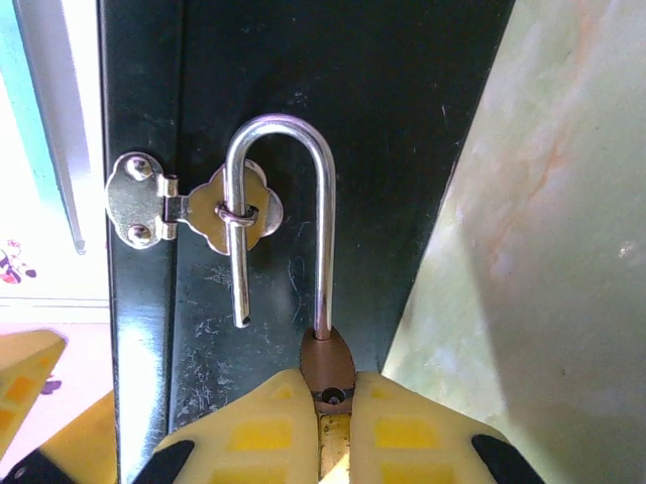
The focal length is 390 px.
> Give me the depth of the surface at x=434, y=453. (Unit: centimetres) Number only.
6.2
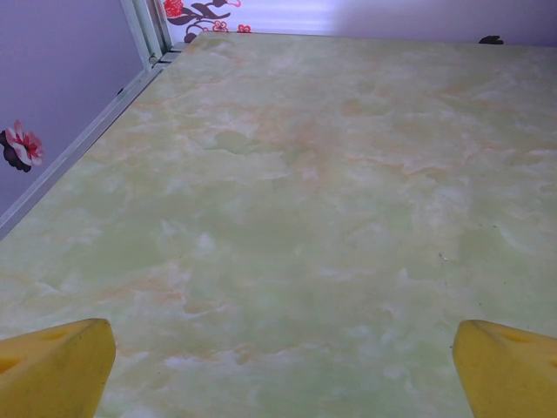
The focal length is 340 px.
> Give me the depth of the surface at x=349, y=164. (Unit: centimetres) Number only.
24.9
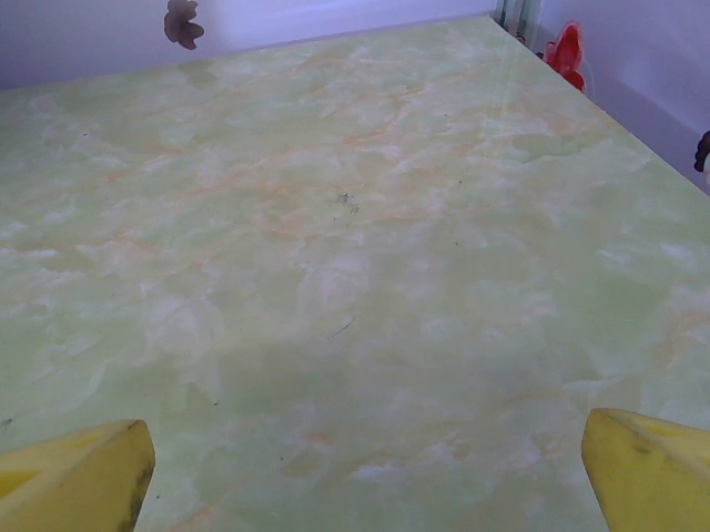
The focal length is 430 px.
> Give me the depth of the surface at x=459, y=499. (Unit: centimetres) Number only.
14.0
